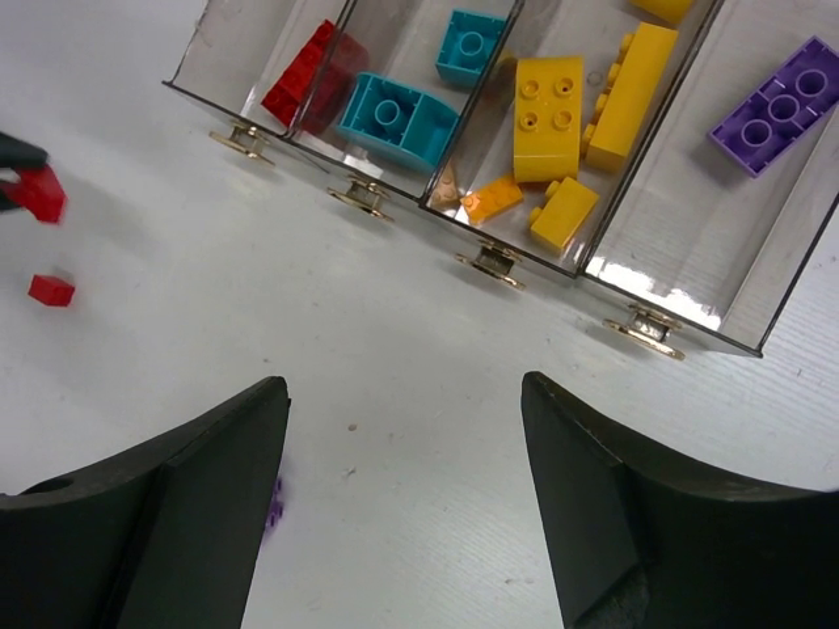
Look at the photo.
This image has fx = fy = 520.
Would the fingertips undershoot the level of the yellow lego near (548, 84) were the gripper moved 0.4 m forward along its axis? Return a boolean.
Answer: False
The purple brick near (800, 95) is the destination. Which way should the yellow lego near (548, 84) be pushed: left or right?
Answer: Right.
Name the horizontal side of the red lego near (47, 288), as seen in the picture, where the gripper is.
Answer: Right.
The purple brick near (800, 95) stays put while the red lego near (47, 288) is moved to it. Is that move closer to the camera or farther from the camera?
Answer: Closer.
